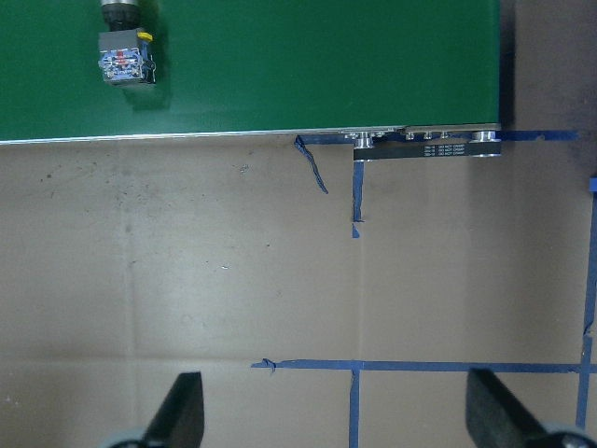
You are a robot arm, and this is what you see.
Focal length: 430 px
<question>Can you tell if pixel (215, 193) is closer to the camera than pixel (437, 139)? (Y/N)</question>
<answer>N</answer>
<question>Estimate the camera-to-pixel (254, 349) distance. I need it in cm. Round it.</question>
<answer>47</answer>
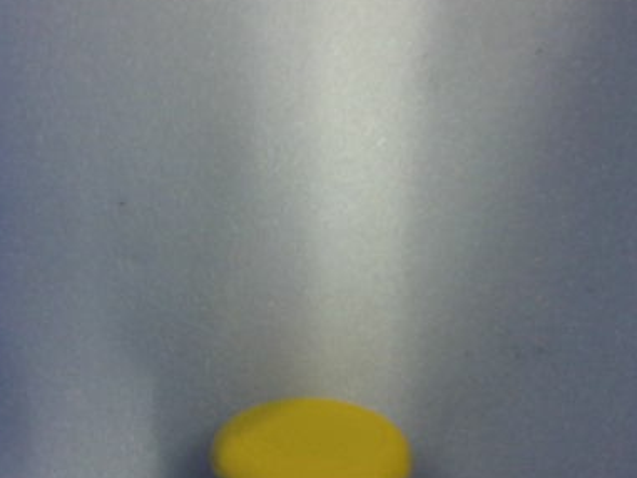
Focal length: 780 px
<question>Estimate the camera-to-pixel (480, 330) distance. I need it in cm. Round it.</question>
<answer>17</answer>
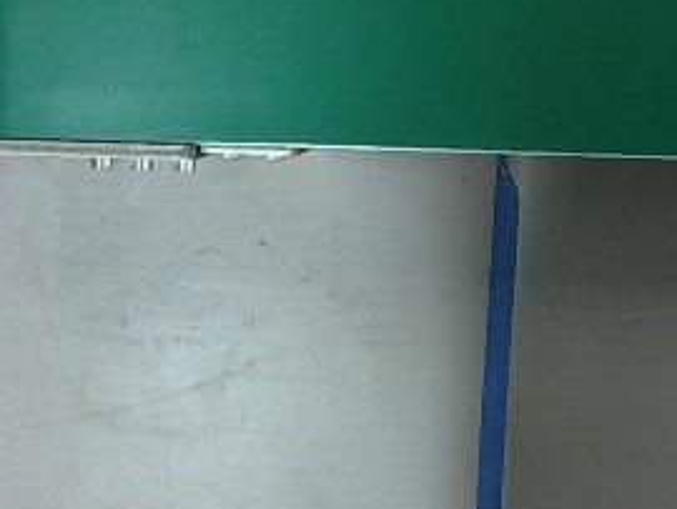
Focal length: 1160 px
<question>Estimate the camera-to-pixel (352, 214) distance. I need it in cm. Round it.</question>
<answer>46</answer>
